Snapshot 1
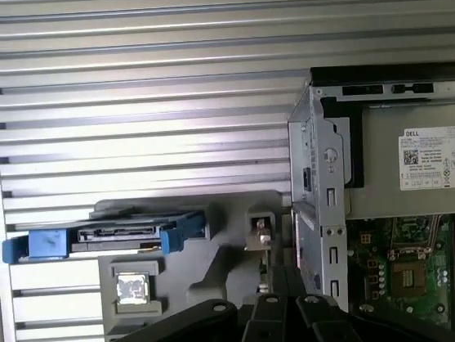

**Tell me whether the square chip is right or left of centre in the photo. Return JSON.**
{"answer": "left"}

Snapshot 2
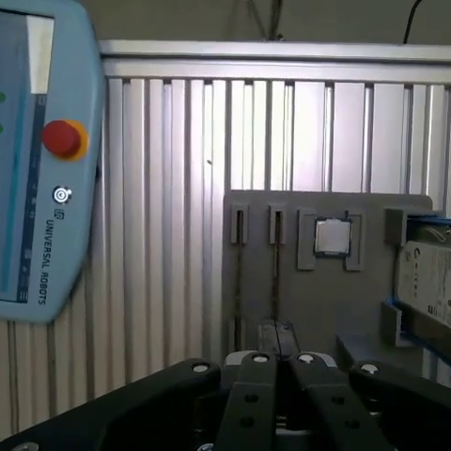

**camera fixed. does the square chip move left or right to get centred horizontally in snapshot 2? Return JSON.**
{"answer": "left"}

